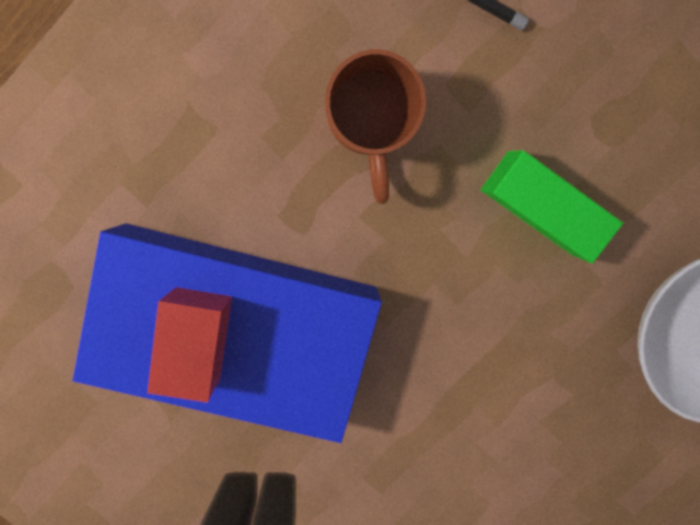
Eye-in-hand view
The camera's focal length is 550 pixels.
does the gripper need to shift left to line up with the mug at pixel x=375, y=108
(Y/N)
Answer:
N
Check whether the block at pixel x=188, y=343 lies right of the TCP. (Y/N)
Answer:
N
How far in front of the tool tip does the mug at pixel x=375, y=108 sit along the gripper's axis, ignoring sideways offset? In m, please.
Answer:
About 0.378 m
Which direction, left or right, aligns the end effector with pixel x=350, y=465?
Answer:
Right
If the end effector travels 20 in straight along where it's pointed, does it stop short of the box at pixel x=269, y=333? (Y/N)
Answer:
N
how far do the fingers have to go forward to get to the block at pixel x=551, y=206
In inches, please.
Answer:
About 13.5 in
